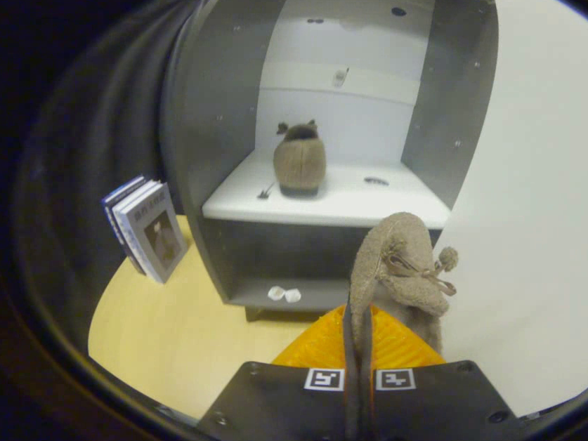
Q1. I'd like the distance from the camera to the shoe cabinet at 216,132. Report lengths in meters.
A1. 0.291 meters

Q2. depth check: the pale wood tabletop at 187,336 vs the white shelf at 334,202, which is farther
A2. the pale wood tabletop

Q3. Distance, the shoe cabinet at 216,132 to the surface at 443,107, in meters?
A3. 0.364 meters

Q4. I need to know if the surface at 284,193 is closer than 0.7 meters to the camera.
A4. yes

